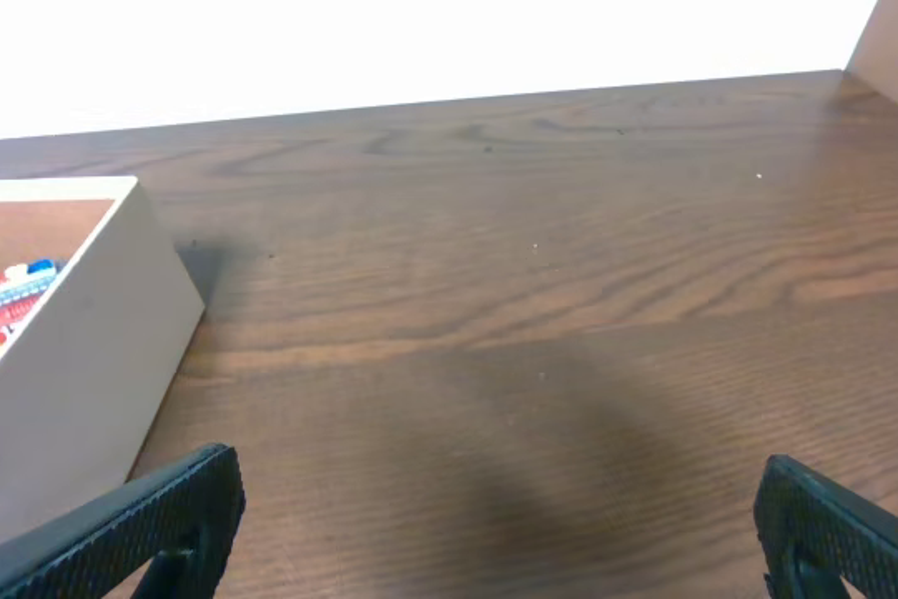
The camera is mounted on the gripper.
The arm's lateral step to align the jaws with the red toy at (x=12, y=300) is 24 cm left.
In the gripper's forward direction, the gap from the tips to the red toy at (x=12, y=300) measures 17 cm.
